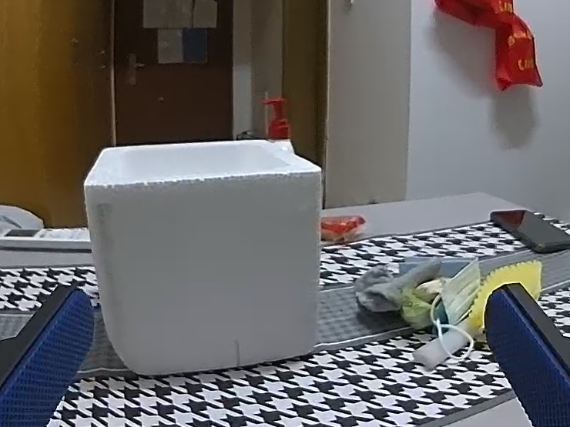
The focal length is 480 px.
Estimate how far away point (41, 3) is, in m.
1.381
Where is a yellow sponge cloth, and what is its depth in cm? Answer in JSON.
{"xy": [525, 268], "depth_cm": 43.9}
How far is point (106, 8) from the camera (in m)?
3.391
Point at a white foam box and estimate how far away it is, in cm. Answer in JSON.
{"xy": [205, 233], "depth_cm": 33.4}
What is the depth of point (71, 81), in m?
1.983
